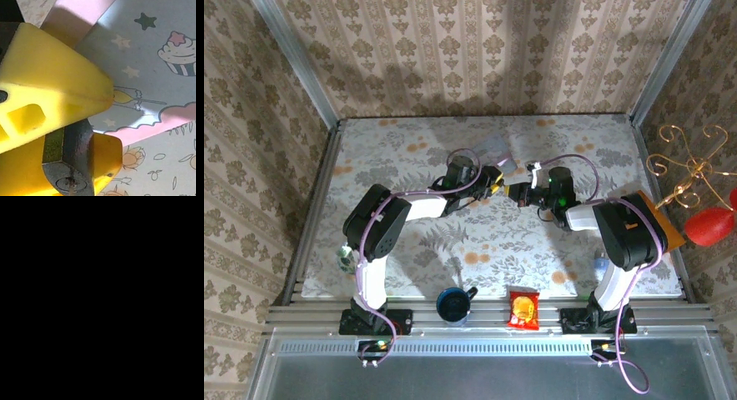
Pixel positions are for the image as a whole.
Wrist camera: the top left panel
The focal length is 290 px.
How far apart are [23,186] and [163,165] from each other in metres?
0.109

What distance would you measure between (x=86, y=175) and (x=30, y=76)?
0.135 feet

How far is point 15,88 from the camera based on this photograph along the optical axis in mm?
77

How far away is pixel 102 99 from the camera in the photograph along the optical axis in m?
0.093

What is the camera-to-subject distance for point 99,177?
113mm

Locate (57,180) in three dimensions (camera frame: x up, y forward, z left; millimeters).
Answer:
(-28, 96, 14)

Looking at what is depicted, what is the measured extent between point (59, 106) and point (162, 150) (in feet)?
0.420

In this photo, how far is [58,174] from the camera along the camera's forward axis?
0.306ft

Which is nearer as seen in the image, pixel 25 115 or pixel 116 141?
pixel 25 115

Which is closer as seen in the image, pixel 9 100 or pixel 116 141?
pixel 9 100

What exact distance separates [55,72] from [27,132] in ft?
0.069

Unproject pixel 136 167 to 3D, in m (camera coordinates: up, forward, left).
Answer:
(-0.049, 0.200, -0.027)

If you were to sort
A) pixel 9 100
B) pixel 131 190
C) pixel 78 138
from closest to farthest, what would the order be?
pixel 9 100, pixel 78 138, pixel 131 190

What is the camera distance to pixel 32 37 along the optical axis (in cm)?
9.3

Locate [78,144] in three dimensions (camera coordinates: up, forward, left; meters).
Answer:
(-0.016, 0.101, 0.007)

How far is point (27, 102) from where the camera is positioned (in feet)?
0.266

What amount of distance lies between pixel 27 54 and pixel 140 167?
13.8 cm

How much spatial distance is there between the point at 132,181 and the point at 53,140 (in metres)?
0.116

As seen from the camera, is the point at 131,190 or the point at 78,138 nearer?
the point at 78,138

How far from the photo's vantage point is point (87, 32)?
0.103 metres

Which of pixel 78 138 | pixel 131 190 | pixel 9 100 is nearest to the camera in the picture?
pixel 9 100

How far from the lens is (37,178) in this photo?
110mm

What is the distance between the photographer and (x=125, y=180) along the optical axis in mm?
200
